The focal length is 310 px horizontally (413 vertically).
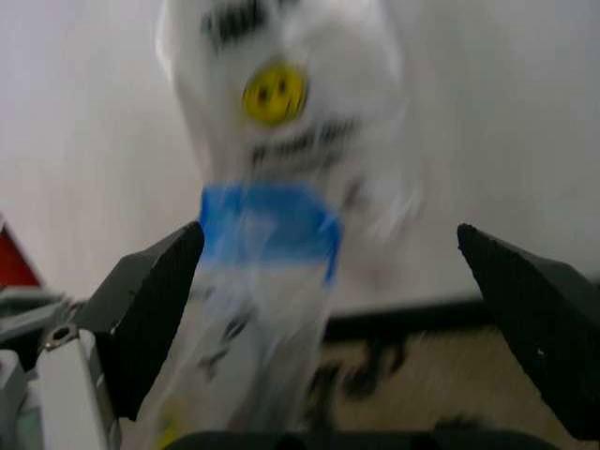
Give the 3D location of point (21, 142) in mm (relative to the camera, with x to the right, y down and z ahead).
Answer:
(-567, -130, 620)

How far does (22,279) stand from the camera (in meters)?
0.805

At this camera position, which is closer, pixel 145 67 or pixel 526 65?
pixel 526 65

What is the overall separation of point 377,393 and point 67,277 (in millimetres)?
766

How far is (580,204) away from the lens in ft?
1.237

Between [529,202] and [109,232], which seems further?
[109,232]

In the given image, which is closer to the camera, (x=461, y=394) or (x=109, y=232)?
(x=461, y=394)

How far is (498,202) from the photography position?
402 mm

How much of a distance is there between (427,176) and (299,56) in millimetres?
208

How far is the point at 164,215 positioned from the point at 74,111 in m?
0.210

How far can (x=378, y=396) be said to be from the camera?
18.28 inches

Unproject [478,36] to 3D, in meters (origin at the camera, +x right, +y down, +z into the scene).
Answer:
(0.207, -0.162, 0.343)

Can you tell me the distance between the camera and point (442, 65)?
0.363m

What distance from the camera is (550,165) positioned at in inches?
14.57

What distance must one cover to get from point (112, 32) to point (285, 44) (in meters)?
0.297

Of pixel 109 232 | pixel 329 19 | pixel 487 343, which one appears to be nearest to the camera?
pixel 329 19

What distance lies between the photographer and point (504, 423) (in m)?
0.375

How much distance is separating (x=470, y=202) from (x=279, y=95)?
279 millimetres

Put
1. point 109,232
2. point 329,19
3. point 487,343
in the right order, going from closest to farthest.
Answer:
1. point 329,19
2. point 487,343
3. point 109,232

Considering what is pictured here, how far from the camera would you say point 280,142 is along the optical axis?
426mm

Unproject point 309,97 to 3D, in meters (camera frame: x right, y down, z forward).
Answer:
(0.016, -0.119, 0.377)

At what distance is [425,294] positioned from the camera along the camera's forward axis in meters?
0.484

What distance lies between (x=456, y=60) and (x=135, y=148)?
514 mm
